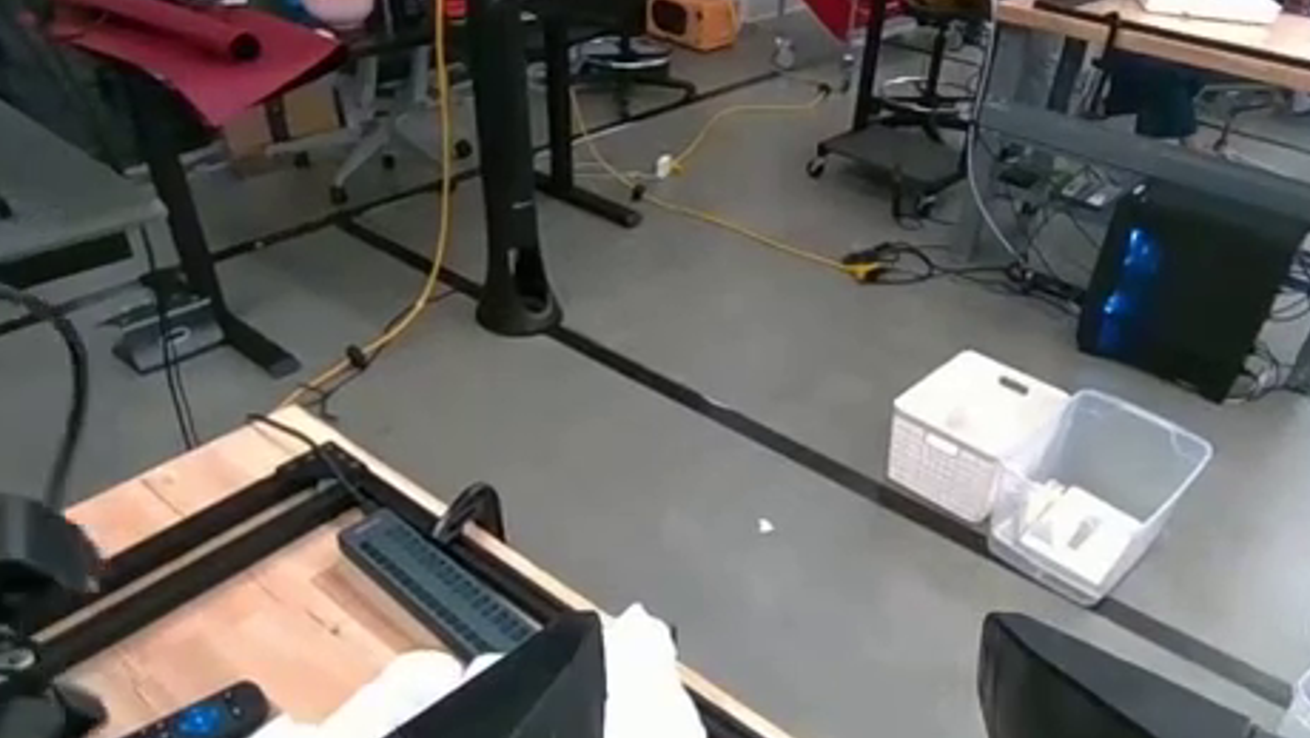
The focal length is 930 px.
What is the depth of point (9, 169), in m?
1.11
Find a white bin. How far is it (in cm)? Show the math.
Position in the image: (1117, 460)
Edges: (1026, 445), (1154, 535)
Span in the image = √((1154 - 1026)² + (535 - 445)²) = 156 px
Physical span ≈ 36.0 cm
Depth = focal length · physical span / span in the image = 930 · 36.0 / 156 = 214.6 cm
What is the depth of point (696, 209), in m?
3.77
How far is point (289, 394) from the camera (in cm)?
257.0
